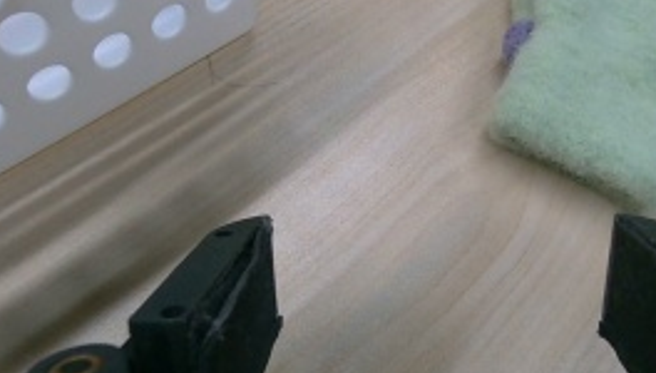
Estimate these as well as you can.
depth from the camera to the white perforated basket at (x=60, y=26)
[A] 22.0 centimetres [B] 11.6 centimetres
B
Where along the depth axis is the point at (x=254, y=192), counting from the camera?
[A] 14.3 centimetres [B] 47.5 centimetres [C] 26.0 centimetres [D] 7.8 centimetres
A
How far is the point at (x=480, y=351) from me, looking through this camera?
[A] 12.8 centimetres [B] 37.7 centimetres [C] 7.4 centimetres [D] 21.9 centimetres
A
